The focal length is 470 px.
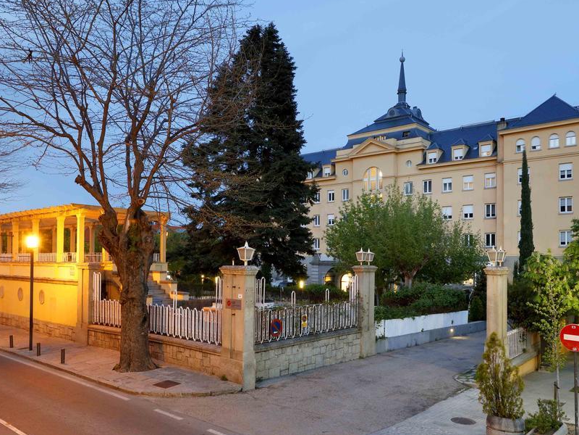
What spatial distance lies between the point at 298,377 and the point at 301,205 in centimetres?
1629

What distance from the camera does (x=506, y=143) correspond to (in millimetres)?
47033

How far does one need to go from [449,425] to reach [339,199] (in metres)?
48.6

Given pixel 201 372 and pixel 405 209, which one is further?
pixel 405 209

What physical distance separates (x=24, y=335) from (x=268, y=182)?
14.2 metres

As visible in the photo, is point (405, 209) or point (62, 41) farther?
point (405, 209)

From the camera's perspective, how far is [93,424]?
9834 millimetres

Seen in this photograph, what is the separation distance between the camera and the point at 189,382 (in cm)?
1296

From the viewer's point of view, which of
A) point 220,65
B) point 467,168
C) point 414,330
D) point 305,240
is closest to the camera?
point 220,65

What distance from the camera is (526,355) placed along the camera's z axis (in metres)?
15.6

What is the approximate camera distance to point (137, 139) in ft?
49.4

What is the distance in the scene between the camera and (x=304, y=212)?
29.7 m

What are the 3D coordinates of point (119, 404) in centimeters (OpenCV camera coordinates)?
(-404, 445, 1129)

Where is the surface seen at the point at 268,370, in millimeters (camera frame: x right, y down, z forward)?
(-620, 4470, 13800)

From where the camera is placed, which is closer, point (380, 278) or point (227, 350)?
point (227, 350)

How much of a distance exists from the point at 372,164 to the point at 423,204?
2079 centimetres

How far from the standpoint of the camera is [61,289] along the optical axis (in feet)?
68.5

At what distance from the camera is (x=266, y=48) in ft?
93.2

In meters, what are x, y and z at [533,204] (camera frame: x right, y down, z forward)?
(23.44, -1.29, 45.06)

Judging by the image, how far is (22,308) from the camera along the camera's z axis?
23.9 meters

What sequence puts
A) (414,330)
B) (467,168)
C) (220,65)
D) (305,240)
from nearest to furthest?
1. (220,65)
2. (414,330)
3. (305,240)
4. (467,168)

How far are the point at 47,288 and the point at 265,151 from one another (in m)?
14.0

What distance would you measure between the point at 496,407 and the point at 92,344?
14964 millimetres
